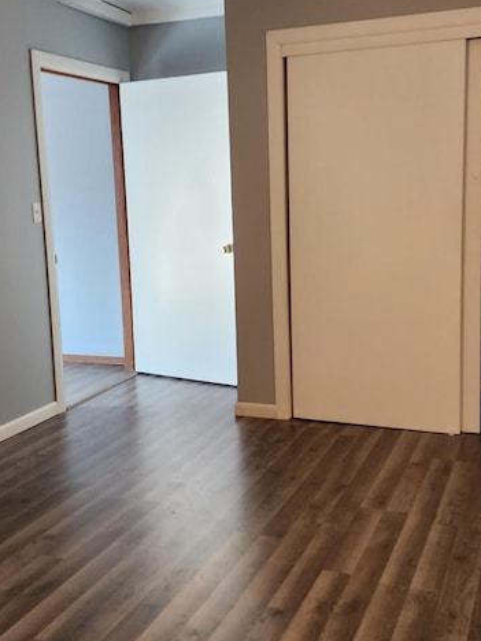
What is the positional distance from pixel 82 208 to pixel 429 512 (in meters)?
3.66

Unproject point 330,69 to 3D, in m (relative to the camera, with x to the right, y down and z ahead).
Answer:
(0.47, -1.32, 3.77)

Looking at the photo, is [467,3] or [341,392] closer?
[467,3]

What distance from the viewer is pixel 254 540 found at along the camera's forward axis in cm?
286

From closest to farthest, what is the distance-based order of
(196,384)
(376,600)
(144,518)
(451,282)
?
(376,600) < (144,518) < (451,282) < (196,384)

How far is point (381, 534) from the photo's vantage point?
9.36ft

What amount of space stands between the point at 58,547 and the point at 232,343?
215cm

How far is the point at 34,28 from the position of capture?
4135mm

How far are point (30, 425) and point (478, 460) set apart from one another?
2463 mm

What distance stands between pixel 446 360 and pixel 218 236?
171cm

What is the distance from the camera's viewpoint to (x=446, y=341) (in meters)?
3.80

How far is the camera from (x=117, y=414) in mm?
4474

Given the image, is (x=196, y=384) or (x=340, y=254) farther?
(x=196, y=384)

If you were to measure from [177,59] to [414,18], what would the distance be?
1997mm

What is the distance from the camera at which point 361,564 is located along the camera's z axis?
265 cm

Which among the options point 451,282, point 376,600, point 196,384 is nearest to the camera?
point 376,600

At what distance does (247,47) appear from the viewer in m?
3.92

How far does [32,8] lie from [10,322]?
177 centimetres

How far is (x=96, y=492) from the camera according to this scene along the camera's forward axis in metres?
3.37

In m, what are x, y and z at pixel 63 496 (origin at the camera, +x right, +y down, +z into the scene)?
(-0.79, 0.78, 3.34)

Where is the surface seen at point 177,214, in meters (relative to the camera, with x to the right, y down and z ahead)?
(-0.42, -0.71, 4.87)

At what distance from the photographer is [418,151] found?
3670 millimetres

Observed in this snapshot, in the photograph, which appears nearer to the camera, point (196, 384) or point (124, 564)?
point (124, 564)
